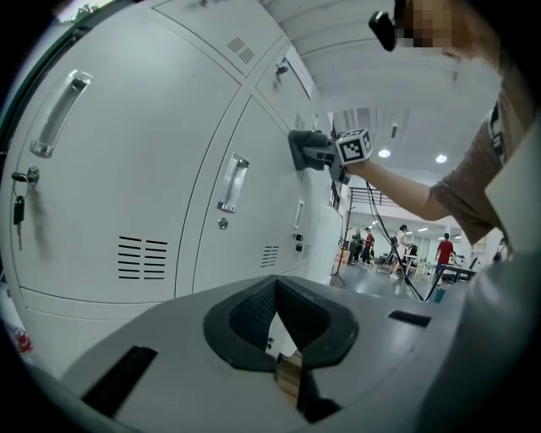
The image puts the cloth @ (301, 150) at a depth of 37.4 centimetres.
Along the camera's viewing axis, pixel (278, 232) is 36.8 centimetres out.
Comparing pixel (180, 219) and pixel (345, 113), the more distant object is pixel (345, 113).
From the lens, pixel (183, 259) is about 17.2 centimetres away.
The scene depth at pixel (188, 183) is 16.5 centimetres.
